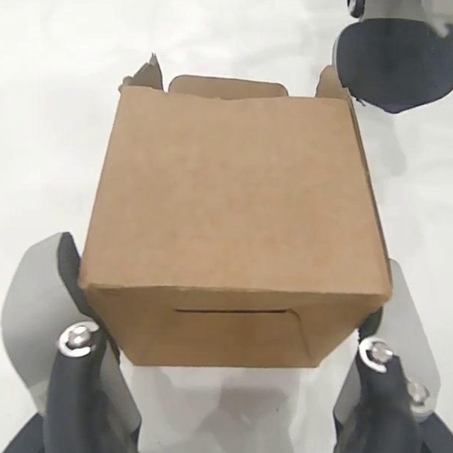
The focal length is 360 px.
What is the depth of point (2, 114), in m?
0.230
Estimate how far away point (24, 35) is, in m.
0.276
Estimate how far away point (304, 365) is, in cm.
14.9
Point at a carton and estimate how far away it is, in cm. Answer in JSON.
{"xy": [227, 195], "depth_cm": 10.2}
